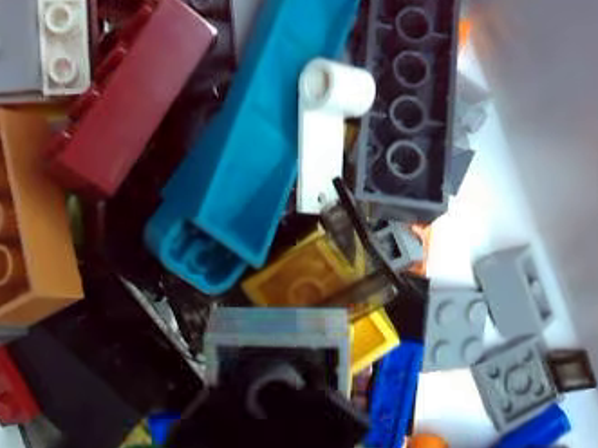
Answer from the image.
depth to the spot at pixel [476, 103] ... 14 centimeters.
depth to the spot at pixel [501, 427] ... 14 centimeters.
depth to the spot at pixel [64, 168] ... 10 centimeters.
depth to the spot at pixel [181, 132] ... 11 centimeters.
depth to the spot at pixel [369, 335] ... 12 centimeters.
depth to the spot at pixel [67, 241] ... 11 centimeters.
